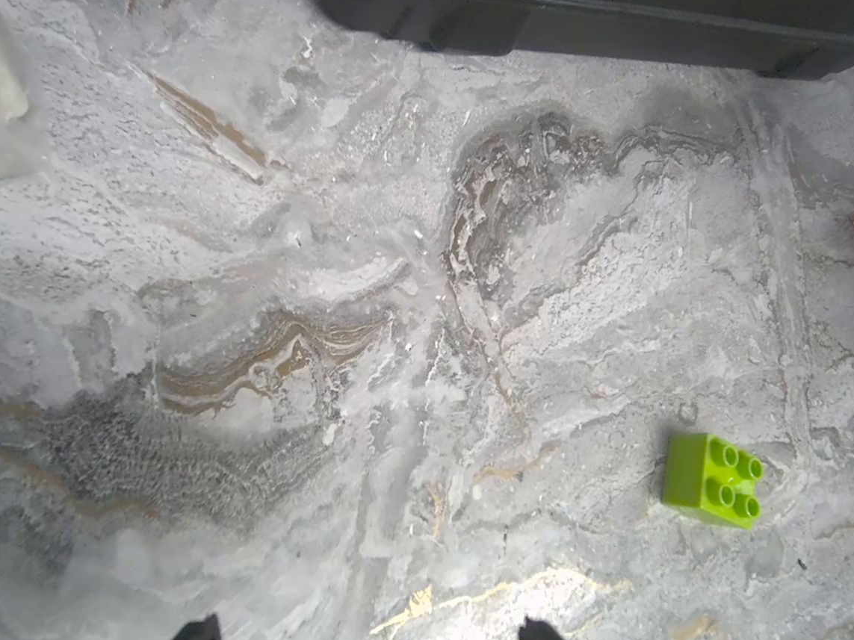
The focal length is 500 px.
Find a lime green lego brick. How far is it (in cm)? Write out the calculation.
Location: (712, 472)
Edges: (708, 522), (720, 439)
Apparent size = √((720 − 708)² + (522 − 439)²) = 84 px
Actual size ≈ 3.4 cm
Distance = focal length × actual size ÷ apparent size = 500 × 3.4 ÷ 84 = 20.2 cm
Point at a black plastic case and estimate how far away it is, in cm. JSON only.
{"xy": [792, 11], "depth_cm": 23.4}
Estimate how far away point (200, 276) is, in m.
0.171
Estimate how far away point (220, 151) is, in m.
0.181
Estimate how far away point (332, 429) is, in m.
0.179
